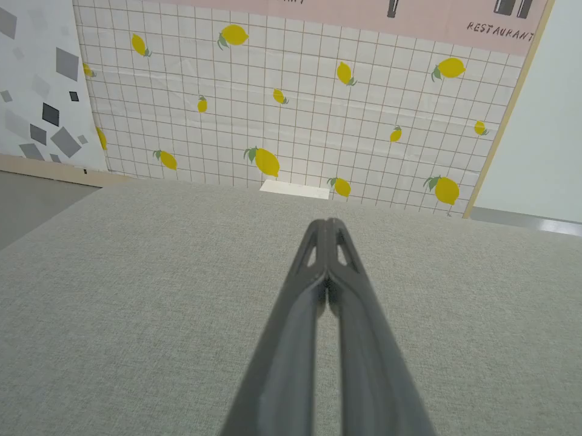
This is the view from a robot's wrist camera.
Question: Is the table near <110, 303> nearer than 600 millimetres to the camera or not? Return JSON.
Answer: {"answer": true}

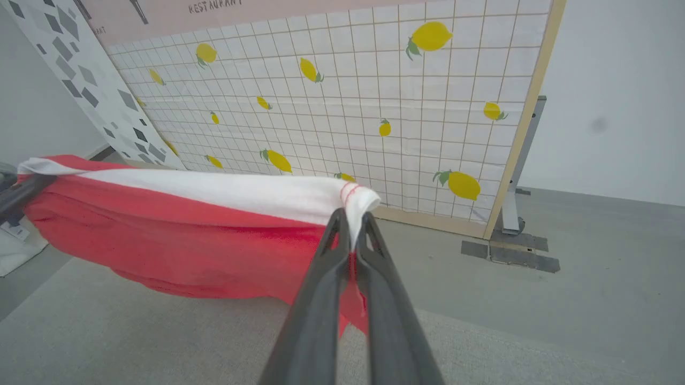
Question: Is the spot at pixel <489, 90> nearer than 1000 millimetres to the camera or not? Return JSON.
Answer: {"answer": true}

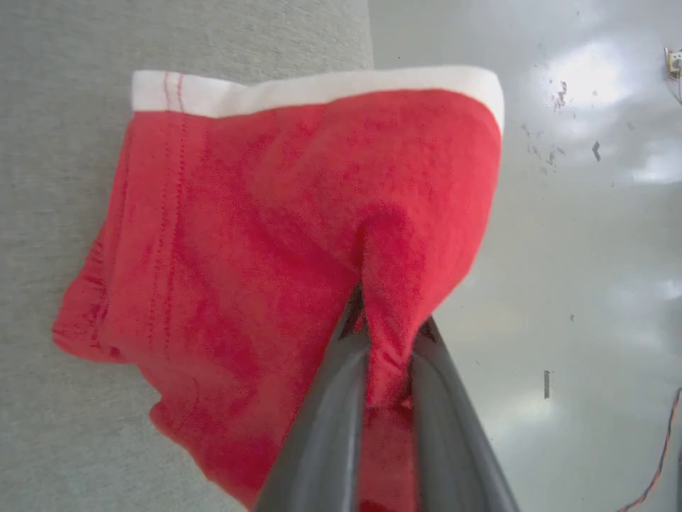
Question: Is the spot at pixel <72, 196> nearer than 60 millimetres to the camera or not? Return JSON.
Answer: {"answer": false}

